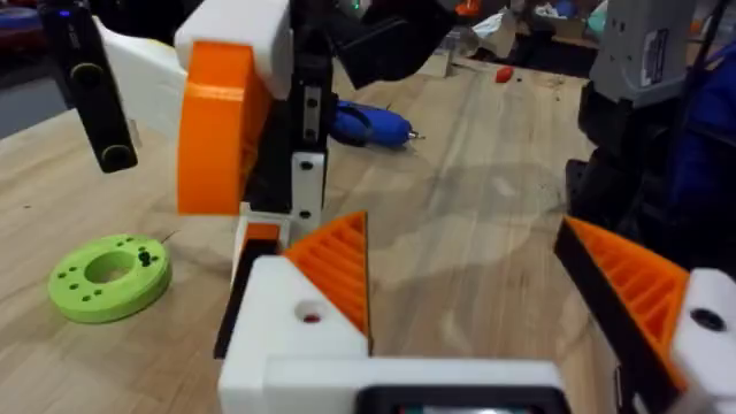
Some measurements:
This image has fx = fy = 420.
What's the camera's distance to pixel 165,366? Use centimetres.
30.7 centimetres
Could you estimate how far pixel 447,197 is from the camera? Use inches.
19.7 inches
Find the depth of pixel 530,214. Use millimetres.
483 millimetres
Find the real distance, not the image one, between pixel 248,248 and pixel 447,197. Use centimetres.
31.3 centimetres
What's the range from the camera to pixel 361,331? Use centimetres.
13.0 centimetres
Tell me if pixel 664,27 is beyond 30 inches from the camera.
no
